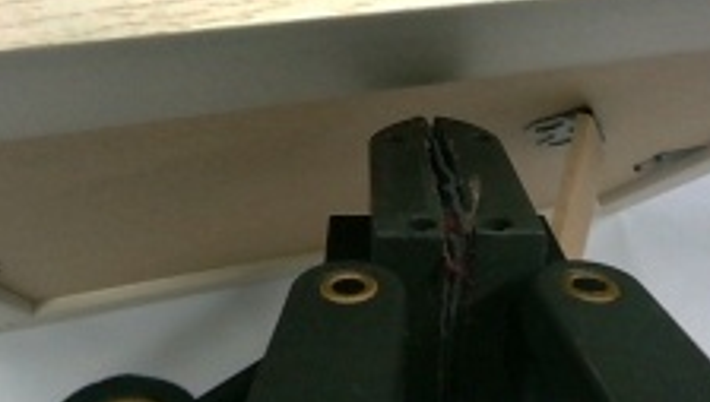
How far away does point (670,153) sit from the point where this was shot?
20.8 cm
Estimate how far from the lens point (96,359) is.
23.5 cm
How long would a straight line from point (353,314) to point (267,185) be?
9.2 cm
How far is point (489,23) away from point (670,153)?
14.9 cm
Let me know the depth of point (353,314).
6.9 cm
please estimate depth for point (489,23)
8.2 cm
